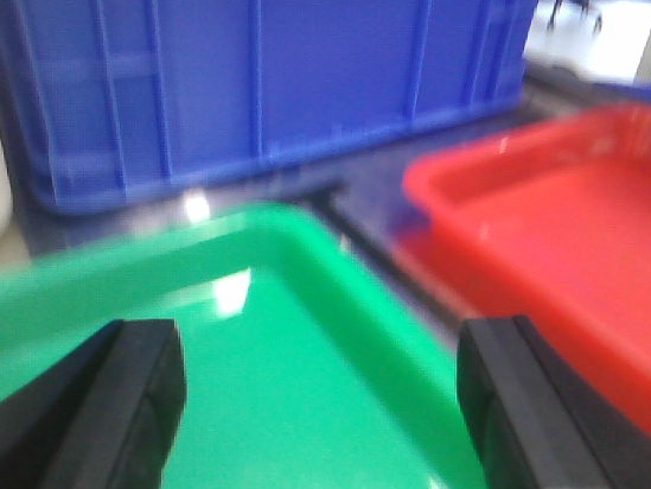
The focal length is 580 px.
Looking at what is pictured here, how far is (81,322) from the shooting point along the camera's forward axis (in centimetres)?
28.7

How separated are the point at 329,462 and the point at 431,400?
4.7 cm

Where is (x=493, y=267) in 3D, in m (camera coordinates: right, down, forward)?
(0.086, 0.012, 0.305)

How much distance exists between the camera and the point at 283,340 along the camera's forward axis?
0.938 feet

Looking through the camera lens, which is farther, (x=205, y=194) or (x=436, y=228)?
(x=205, y=194)

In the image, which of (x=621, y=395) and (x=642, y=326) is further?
(x=642, y=326)

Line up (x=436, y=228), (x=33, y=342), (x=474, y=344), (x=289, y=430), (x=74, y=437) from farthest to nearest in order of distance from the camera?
(x=436, y=228) → (x=33, y=342) → (x=289, y=430) → (x=474, y=344) → (x=74, y=437)

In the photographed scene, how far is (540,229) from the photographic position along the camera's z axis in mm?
378

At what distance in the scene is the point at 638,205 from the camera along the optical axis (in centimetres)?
41.0

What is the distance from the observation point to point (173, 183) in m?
0.389

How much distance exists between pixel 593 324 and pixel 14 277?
262mm

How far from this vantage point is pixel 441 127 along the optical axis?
49.9cm

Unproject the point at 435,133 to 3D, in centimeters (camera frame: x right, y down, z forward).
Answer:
(9.2, -9.3, 49.0)

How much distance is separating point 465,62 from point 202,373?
345mm

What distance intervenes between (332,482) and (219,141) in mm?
240

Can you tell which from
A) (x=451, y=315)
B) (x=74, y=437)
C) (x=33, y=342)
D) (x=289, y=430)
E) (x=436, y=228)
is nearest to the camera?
(x=74, y=437)

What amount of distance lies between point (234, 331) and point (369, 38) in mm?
243

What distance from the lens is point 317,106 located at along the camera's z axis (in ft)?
1.396

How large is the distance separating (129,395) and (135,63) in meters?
0.286

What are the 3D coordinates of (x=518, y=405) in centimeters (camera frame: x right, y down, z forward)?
(2.9, 2.4, 9.0)

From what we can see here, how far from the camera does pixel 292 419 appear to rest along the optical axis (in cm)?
25.3

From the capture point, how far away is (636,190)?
0.427 meters
